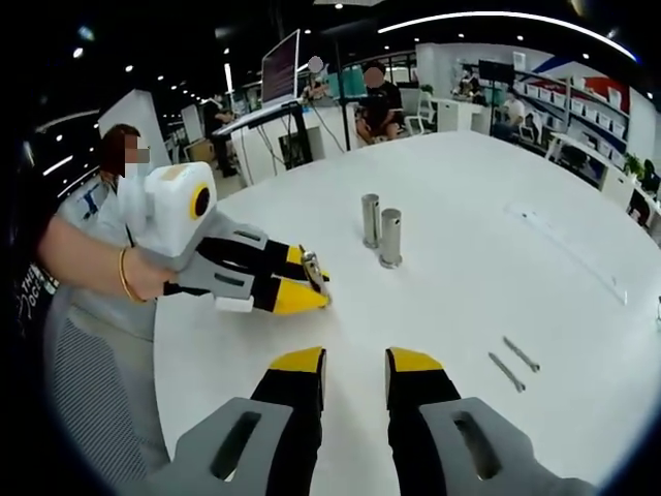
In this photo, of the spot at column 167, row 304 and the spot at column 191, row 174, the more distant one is the spot at column 167, row 304.
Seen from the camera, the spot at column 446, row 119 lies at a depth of 103.6 in.
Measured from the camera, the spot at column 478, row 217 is 11.4 in away.
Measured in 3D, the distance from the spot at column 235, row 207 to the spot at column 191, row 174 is 12.9 in.
